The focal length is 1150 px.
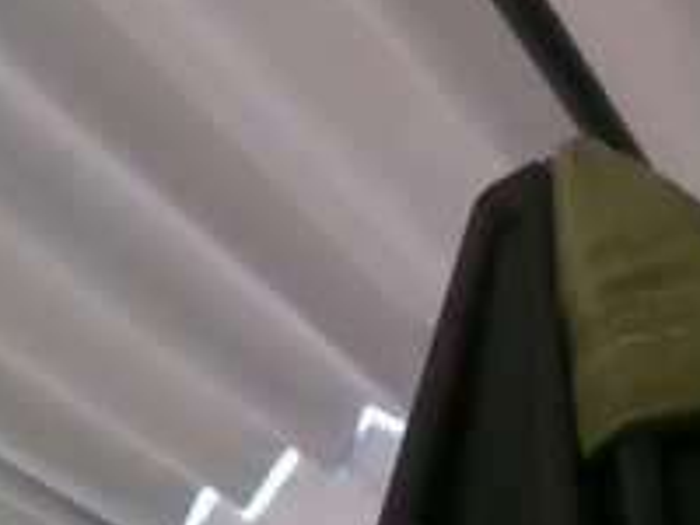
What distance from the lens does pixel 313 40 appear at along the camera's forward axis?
4.329 feet

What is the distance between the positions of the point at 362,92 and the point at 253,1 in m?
0.175

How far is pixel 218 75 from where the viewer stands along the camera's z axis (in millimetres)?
1356

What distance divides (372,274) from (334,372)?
0.202 metres

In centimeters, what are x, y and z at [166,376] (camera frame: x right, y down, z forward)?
(-25.9, 16.3, 168.3)

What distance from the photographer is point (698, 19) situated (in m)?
1.319

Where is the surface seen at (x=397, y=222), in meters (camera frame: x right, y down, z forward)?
(0.068, -0.055, 1.528)

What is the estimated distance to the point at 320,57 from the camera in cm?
134.1

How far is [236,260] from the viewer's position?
1.535m

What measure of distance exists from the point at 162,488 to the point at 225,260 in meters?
0.510

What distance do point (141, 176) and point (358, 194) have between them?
0.902 ft

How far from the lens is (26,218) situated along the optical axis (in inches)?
57.57

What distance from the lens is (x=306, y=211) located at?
4.959 ft

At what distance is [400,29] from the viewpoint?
4.208 ft

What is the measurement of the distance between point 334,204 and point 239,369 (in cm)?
32.9

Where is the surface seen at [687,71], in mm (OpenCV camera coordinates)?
(422, -237, 1372)

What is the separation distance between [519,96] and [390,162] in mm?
190

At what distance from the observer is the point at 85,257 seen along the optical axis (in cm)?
151.6
